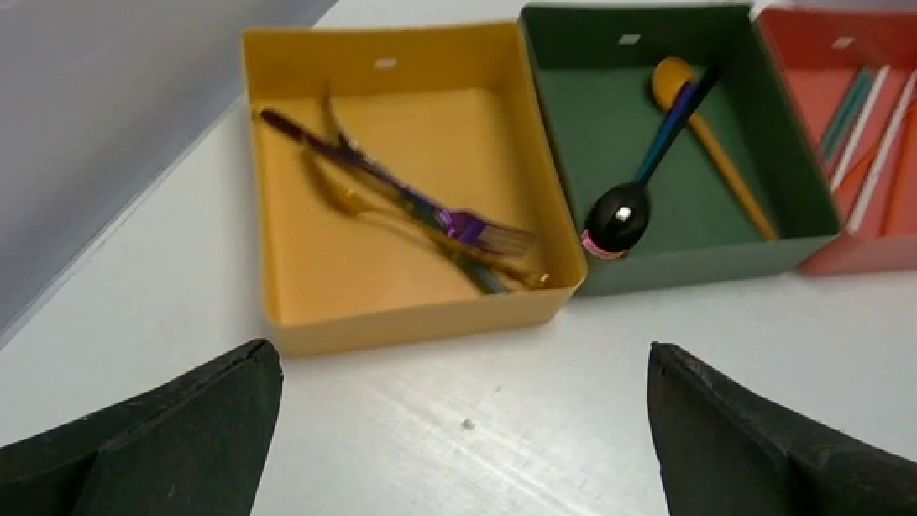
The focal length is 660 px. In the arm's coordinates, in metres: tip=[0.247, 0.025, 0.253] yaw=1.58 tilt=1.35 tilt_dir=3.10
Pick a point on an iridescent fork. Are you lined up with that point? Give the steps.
Iridescent fork: pixel (466, 224)
Going straight down, the gripper lands at: (391, 505)
Gap right in the picture: about 0.036 m
Gap up in the picture: about 0.172 m
Picture right, in the arm's axes = (cos(yaw), sin(yaw)) = (cos(1.58), sin(1.58)) = (-0.009, 1.000)
Picture up, in the arm's axes = (-sin(yaw), cos(yaw)) = (-1.000, -0.009)
Move = gap right * picture right + gap up * picture up = 0.036 * (-0.009, 1.000) + 0.172 * (-1.000, -0.009) = (-0.172, 0.034) m
Target = tip + move = (0.247, 0.025) + (-0.172, 0.034) = (0.075, 0.059) m
Length of the move = sqrt((-0.172)^2 + 0.034^2) = 0.175 m
Lined up (within 0.02 m)? 0.175 >= 0.02, so no
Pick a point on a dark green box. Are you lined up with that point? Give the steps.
Dark green box: pixel (665, 143)
Going straight down, the gripper lands at: (391, 505)
Gap right in the picture: about 0.187 m
Gap up in the picture: about 0.263 m
Picture right, in the arm's axes = (cos(yaw), sin(yaw)) = (cos(1.58), sin(1.58)) = (-0.009, 1.000)
Picture up, in the arm's axes = (-sin(yaw), cos(yaw)) = (-1.000, -0.009)
Move = gap right * picture right + gap up * picture up = 0.187 * (-0.009, 1.000) + 0.263 * (-1.000, -0.009) = (-0.265, 0.185) m
Target = tip + move = (0.247, 0.025) + (-0.265, 0.185) = (-0.018, 0.210) m
Length of the move = sqrt((-0.265)^2 + 0.185^2) = 0.323 m
Lined up (within 0.02 m)? 0.323 >= 0.02, so no
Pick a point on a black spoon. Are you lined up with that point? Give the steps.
Black spoon: pixel (618, 221)
Going straight down, the gripper lands at: (391, 505)
Gap right in the picture: about 0.139 m
Gap up in the picture: about 0.183 m
Picture right, in the arm's axes = (cos(yaw), sin(yaw)) = (cos(1.58), sin(1.58)) = (-0.009, 1.000)
Picture up, in the arm's axes = (-sin(yaw), cos(yaw)) = (-1.000, -0.009)
Move = gap right * picture right + gap up * picture up = 0.139 * (-0.009, 1.000) + 0.183 * (-1.000, -0.009) = (-0.184, 0.137) m
Target = tip + move = (0.247, 0.025) + (-0.184, 0.137) = (0.063, 0.162) m
Length of the move = sqrt((-0.184)^2 + 0.137^2) = 0.229 m
Lined up (within 0.02 m)? 0.229 >= 0.02, so no
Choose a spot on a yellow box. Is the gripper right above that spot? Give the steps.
Yellow box: pixel (400, 194)
Going straight down, the gripper lands at: (391, 505)
Gap right in the picture: about -0.008 m
Gap up in the picture: about 0.196 m
Picture right, in the arm's axes = (cos(yaw), sin(yaw)) = (cos(1.58), sin(1.58)) = (-0.009, 1.000)
Picture up, in the arm's axes = (-sin(yaw), cos(yaw)) = (-1.000, -0.009)
Move = gap right * picture right + gap up * picture up = -0.008 * (-0.009, 1.000) + 0.196 * (-1.000, -0.009) = (-0.196, -0.010) m
Target = tip + move = (0.247, 0.025) + (-0.196, -0.010) = (0.051, 0.015) m
Length of the move = sqrt((-0.196)^2 + (-0.010)^2) = 0.196 m
Lined up (within 0.02 m)? 0.196 >= 0.02, so no
